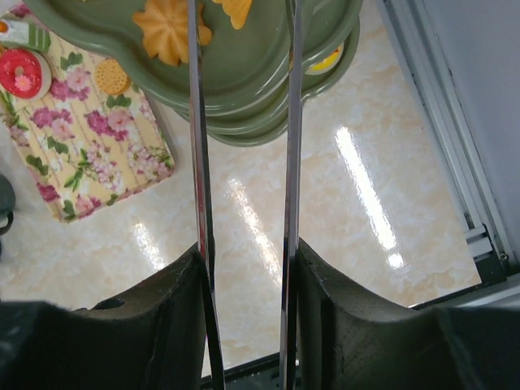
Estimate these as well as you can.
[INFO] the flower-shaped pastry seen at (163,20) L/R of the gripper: left
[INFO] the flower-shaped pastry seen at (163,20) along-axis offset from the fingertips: 11.0 cm
